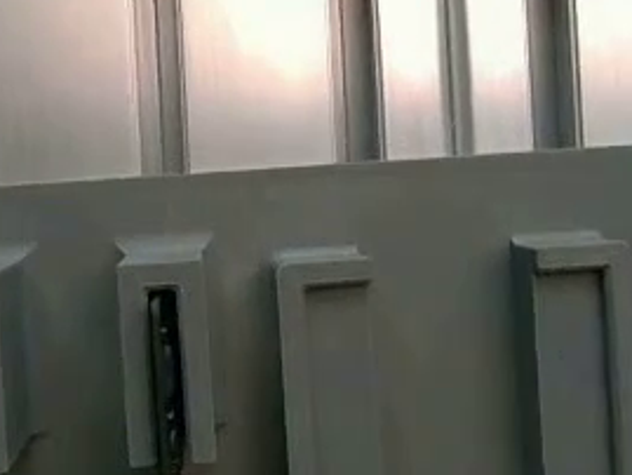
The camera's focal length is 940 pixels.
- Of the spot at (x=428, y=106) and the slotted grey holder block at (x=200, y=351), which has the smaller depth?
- The slotted grey holder block at (x=200, y=351) is closer.
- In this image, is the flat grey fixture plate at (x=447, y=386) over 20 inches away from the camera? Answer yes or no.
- No.
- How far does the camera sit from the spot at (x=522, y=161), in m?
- It's about 0.192 metres away.
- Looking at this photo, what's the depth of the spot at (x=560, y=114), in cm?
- About 20.1 centimetres.
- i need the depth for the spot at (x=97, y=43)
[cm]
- Estimated at 18.4 centimetres.
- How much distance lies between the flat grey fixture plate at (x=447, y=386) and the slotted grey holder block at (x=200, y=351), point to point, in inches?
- Approximately 2.1 inches.
